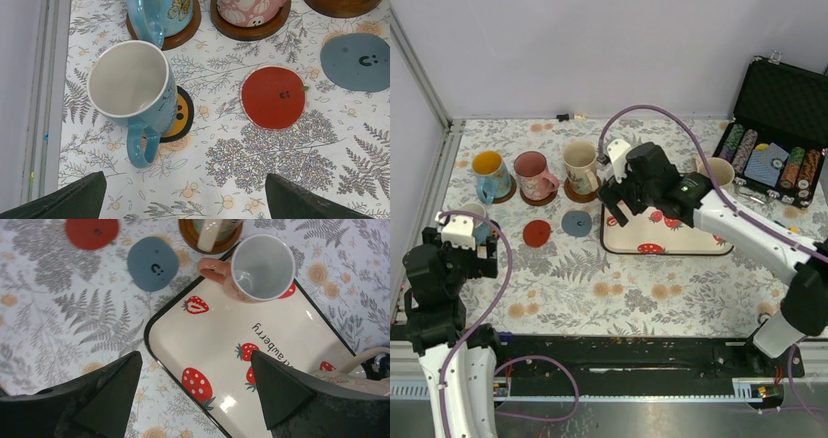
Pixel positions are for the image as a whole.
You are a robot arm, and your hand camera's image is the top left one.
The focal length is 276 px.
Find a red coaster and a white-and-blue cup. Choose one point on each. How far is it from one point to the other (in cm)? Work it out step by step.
Red coaster: pixel (274, 96), depth ≈ 34.1 cm
White-and-blue cup: pixel (131, 90), depth ≈ 31.8 cm
Offset across the image ≈ 17.2 cm
Depth offset = 34.1 − 31.8 = 2.3 cm
Total distance = √(offset across the image² + depth offset²) = √(17.2² + 2.3²) = 17.4 cm
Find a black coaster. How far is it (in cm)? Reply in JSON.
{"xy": [182, 114], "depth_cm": 35.3}
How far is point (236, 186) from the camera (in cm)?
31.6
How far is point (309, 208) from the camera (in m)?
0.096
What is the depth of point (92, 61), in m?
0.402
